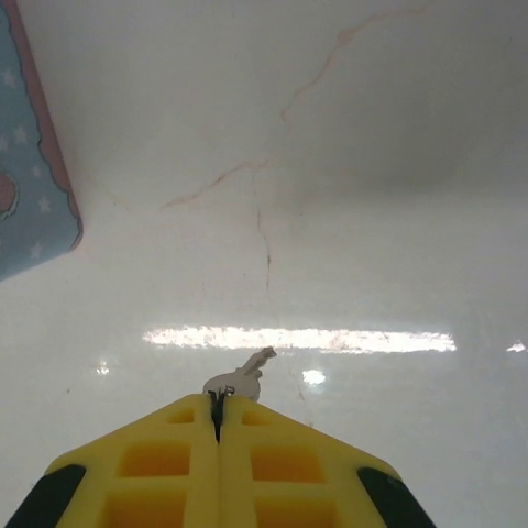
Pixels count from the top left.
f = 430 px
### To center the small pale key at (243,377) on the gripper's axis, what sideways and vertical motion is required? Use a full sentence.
In the gripper frame, pointing the fingers straight at the small pale key at (243,377) calls for a shift of 0.4in right and 1.8in down.

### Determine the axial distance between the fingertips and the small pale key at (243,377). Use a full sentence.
The approach depth from the fingertips to the small pale key at (243,377) is about 2.6in.

